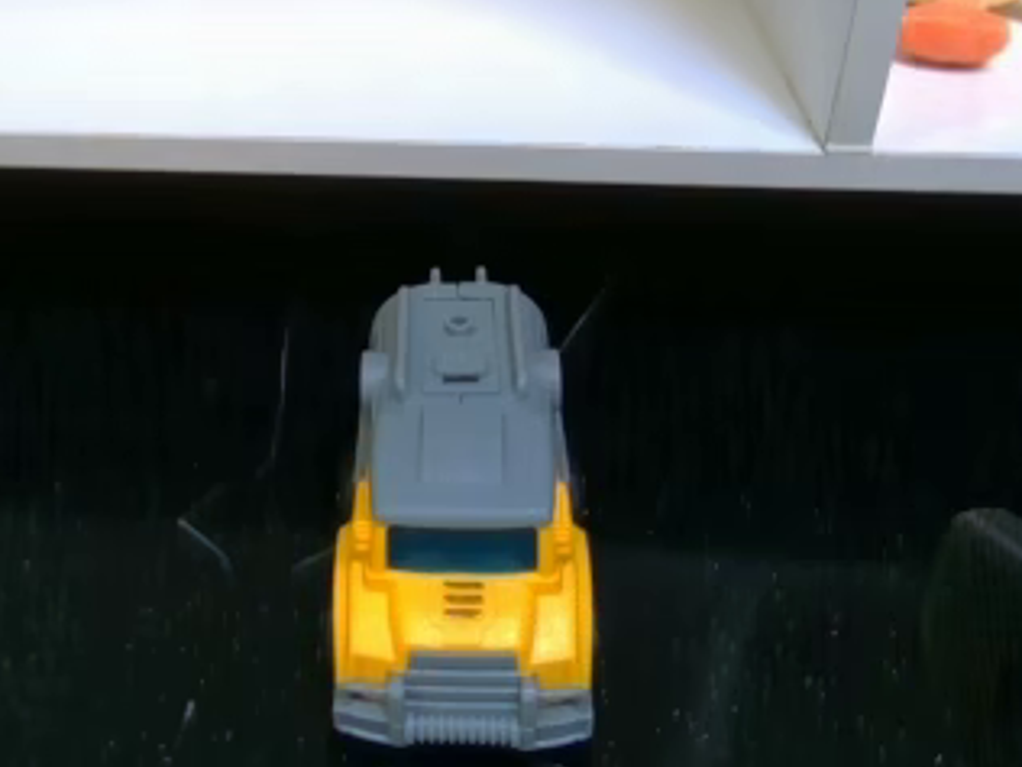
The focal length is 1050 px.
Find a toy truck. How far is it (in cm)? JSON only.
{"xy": [457, 555], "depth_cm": 22.4}
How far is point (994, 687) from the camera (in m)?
0.089
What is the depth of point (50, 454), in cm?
32.9
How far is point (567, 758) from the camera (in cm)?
24.3
